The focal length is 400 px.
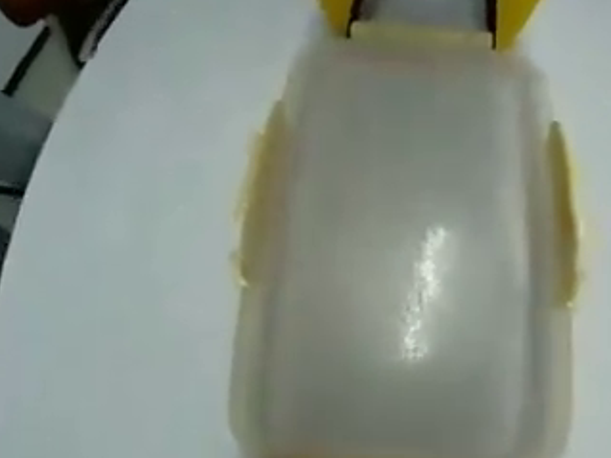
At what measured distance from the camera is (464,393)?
11.1cm

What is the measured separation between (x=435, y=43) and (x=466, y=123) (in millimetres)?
49

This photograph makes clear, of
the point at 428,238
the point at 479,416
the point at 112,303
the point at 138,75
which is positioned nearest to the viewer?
the point at 479,416

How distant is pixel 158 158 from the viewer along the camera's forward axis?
6.99 inches

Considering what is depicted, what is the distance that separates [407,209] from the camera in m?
0.138

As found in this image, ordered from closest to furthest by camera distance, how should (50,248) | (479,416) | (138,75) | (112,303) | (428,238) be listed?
(479,416), (428,238), (112,303), (50,248), (138,75)

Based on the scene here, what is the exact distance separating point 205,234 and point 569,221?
0.139 meters

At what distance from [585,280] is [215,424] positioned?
0.144 metres

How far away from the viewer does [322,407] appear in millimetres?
118

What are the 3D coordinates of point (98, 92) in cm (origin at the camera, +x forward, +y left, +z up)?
(21.1, 12.5, 8.5)

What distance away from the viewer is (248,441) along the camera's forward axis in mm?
124

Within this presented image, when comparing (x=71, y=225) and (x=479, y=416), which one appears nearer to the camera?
(x=479, y=416)

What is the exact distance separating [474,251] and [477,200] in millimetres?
19

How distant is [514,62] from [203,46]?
15.6 cm

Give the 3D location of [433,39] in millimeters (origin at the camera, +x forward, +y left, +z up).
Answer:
(166, -53, 90)

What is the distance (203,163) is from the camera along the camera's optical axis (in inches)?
6.69

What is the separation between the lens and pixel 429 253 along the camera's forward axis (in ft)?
0.428

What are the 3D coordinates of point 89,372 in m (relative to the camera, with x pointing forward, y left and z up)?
(0.147, 0.095, -0.054)

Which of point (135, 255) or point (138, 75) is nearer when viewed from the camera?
point (135, 255)

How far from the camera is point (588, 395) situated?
0.106 meters

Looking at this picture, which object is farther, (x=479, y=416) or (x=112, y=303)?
(x=112, y=303)

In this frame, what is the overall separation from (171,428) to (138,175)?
11.0 centimetres

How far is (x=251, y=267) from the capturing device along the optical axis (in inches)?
5.69
